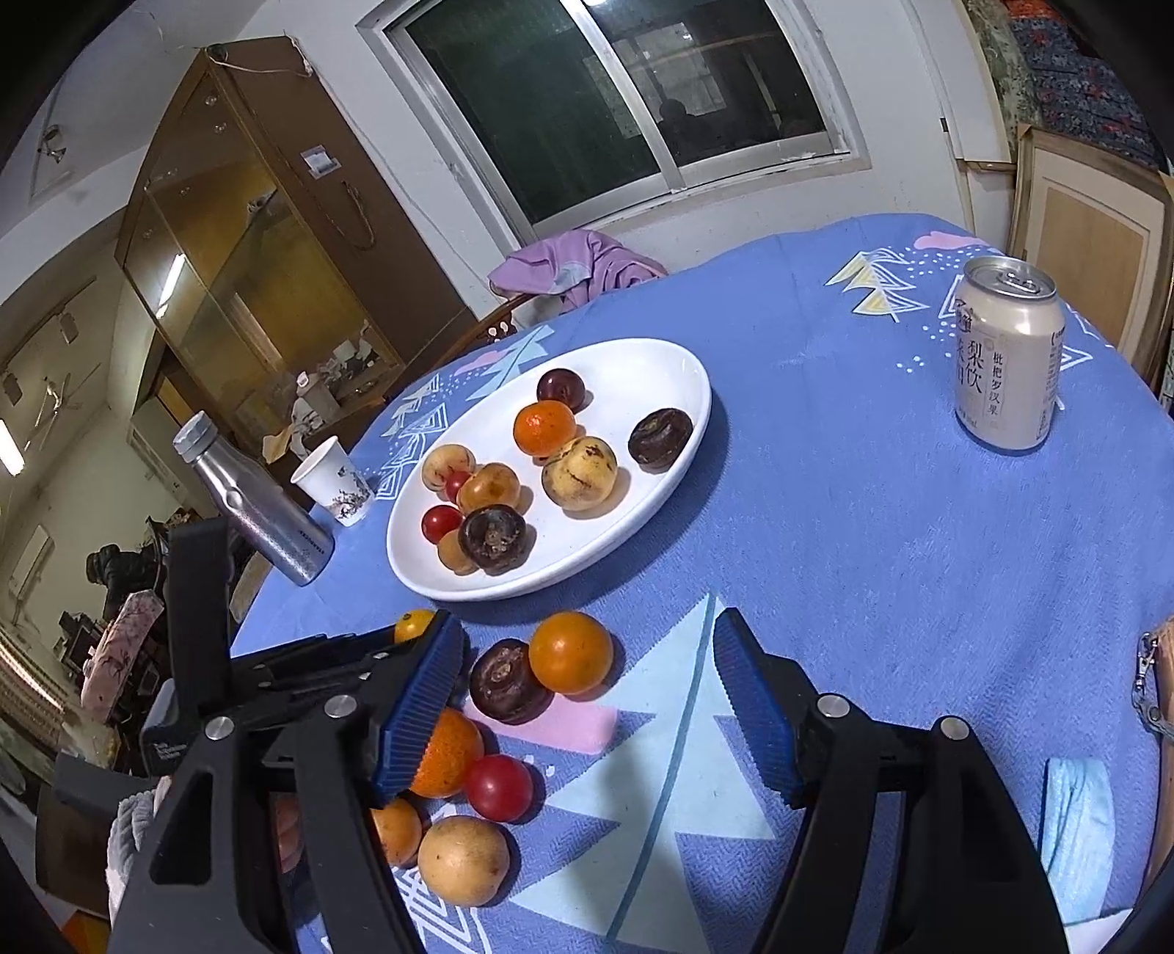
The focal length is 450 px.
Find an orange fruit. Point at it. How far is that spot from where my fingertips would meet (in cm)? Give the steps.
Where the fingertips would meet: at (593, 624), depth ≈ 12.9 cm
Orange fruit: at (571, 652), depth ≈ 18.3 cm
Ahead = object depth - fingertip depth = 18.3 - 12.9 = 5.4 cm
Right of the fingertips ≈ -0.9 cm
Down from the fingertips ≈ 2.7 cm
Straight-line distance = sqrt(ahead^2 + right^2 + down^2) = sqrt(5.4^2 + (-0.9)^2 + 2.7^2) = 6.1 cm
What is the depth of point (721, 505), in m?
0.240
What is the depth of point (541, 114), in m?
1.032
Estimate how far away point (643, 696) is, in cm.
18.4
